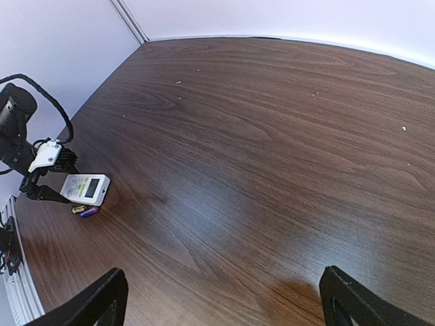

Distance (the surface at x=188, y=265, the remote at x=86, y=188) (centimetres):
24.4
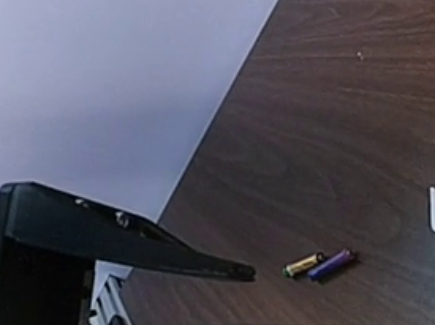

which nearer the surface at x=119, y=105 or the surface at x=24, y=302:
surface at x=24, y=302
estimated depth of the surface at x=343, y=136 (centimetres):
48.1
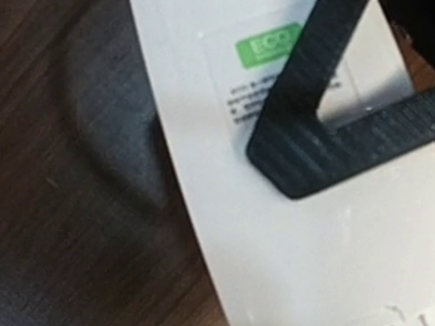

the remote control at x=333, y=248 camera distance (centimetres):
9.7
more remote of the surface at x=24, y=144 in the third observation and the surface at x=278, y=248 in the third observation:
surface at x=24, y=144 in the third observation
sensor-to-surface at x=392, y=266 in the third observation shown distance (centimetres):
9.6
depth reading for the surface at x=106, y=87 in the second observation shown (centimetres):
76.0
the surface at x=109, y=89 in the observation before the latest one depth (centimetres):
76.2
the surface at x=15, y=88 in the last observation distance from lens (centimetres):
21.4
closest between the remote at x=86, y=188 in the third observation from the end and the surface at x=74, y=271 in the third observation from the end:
surface at x=74, y=271 in the third observation from the end
